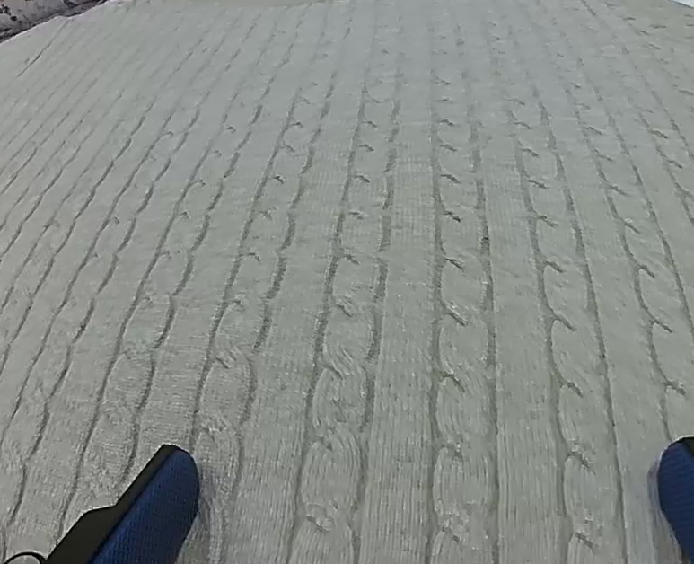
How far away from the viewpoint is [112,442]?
0.373 ft

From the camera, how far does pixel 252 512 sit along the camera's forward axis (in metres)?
0.100

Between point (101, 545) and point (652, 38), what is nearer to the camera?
point (101, 545)

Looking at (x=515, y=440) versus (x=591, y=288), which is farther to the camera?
(x=591, y=288)

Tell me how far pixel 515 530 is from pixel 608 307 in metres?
0.061

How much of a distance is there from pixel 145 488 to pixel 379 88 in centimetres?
17.3

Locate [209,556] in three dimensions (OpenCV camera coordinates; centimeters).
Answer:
(-2.8, 5.2, 9.5)

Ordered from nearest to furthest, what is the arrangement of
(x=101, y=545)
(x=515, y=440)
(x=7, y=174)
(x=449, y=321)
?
(x=101, y=545)
(x=515, y=440)
(x=449, y=321)
(x=7, y=174)

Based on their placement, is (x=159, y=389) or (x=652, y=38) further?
(x=652, y=38)

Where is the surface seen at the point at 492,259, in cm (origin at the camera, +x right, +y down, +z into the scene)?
(3.7, -0.6, 13.9)

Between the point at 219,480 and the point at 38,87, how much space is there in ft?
0.917

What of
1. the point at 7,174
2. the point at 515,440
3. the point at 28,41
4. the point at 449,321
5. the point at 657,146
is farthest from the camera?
the point at 28,41

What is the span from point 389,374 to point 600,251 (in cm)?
6.7

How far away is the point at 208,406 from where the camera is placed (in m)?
0.118

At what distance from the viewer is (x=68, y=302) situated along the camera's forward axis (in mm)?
147

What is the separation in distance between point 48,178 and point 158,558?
0.550ft

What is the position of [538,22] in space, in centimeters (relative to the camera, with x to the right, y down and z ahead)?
(9.6, -13.7, 25.4)

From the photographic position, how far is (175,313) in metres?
0.138

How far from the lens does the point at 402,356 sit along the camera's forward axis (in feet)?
0.397

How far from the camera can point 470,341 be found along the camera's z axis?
12.2 cm

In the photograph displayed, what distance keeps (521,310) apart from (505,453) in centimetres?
3.8

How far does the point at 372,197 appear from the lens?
0.531 feet

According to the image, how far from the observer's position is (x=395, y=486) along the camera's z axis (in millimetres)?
101
